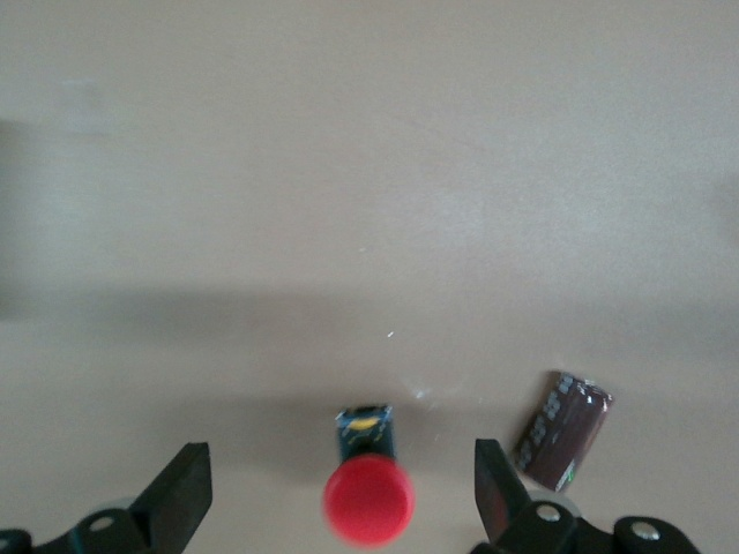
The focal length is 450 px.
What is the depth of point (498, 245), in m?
0.255
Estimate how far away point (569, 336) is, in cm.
26.0
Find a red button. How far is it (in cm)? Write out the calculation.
Position in the image: (367, 493)
Edges: (336, 534), (402, 468)
Span in the image = sqrt((402 - 336)^2 + (534 - 468)^2) = 93 px
Actual span ≈ 3.8 cm
Distance = focal length * actual span / span in the image = 450 * 3.8 / 93 = 18.4 cm
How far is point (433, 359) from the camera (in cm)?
25.9
